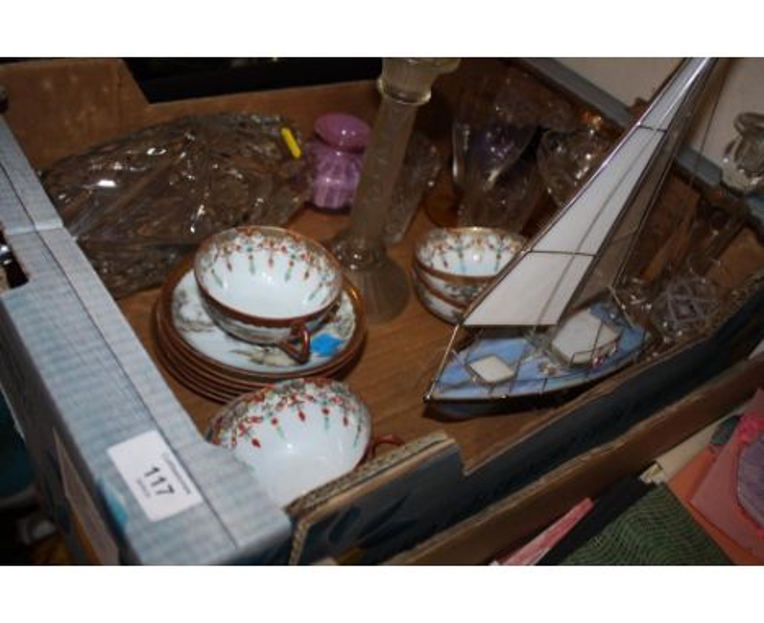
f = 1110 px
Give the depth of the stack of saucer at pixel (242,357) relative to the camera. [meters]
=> Approx. 0.752 meters.
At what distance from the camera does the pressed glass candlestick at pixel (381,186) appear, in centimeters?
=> Approx. 82.3 centimeters.
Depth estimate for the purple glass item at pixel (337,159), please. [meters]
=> Approx. 0.914 meters.
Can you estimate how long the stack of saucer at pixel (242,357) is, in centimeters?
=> Approx. 13.9 centimeters.
